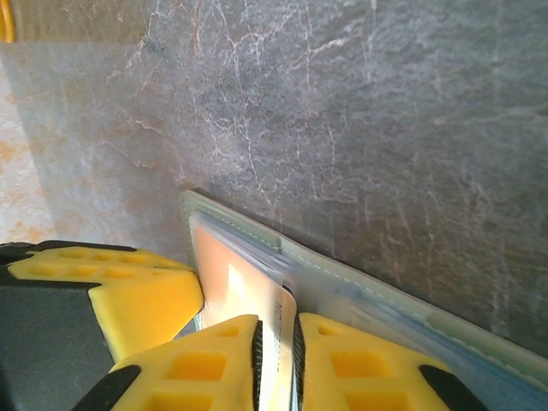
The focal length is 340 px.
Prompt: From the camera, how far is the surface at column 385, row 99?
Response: It's about 6.4 centimeters away.

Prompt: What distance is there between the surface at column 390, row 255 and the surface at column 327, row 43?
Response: About 4.8 centimeters, straight-line.

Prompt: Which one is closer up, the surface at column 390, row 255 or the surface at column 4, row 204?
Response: the surface at column 390, row 255

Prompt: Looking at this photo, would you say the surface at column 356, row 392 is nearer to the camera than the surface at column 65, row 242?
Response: Yes

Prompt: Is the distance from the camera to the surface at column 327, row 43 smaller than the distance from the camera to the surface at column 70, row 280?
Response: Yes

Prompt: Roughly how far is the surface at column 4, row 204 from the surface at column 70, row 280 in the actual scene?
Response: About 48.6 centimeters apart.

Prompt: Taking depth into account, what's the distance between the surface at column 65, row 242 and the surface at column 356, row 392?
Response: It's about 13.9 centimeters.

